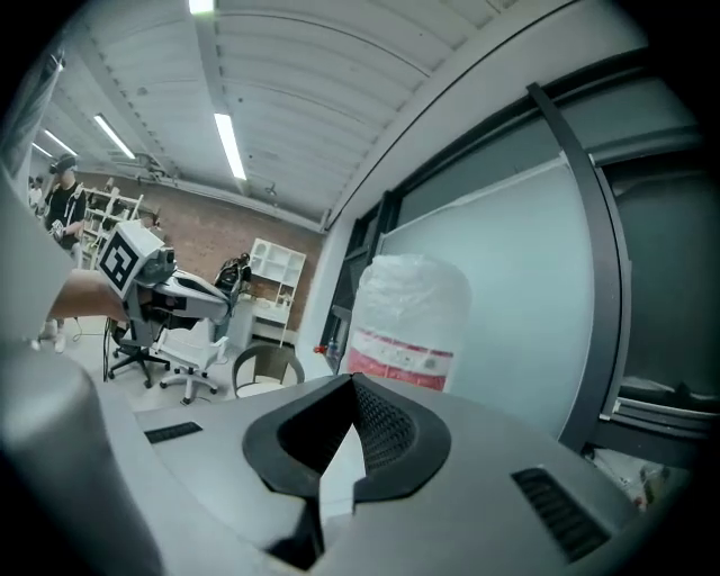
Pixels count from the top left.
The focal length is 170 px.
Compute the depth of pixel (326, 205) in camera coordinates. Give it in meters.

2.97

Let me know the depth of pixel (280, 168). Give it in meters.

2.11

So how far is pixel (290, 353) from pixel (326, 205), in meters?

2.67

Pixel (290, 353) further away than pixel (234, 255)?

No

